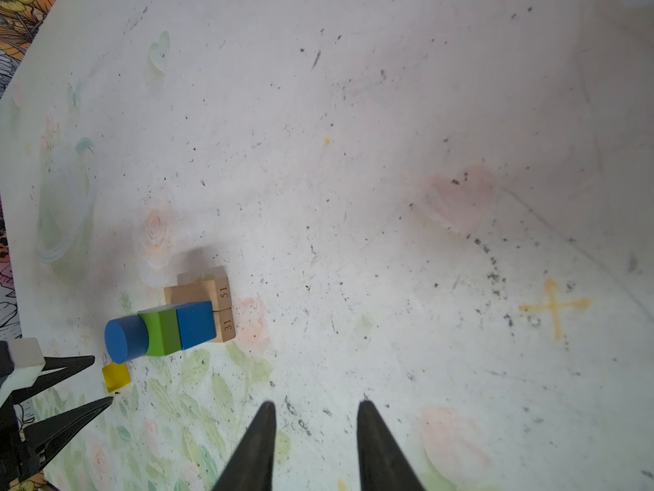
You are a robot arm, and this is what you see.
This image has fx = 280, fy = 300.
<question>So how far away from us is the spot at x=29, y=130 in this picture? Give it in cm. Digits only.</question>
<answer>44.2</answer>
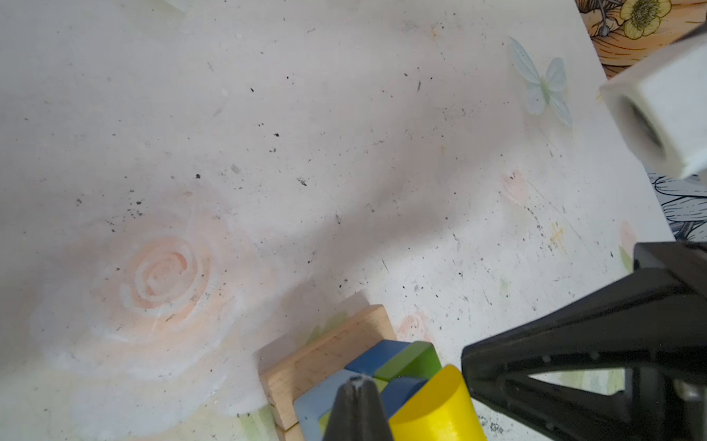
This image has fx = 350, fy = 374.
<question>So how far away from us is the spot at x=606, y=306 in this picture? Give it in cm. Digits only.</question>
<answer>12.6</answer>
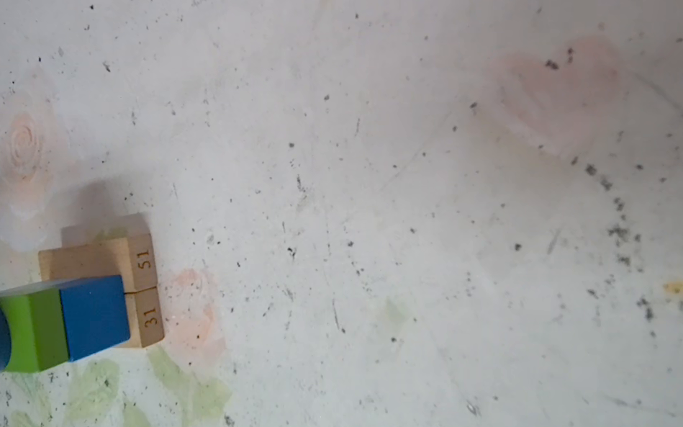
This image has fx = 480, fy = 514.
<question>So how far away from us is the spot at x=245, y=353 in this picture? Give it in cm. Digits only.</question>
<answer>21.4</answer>
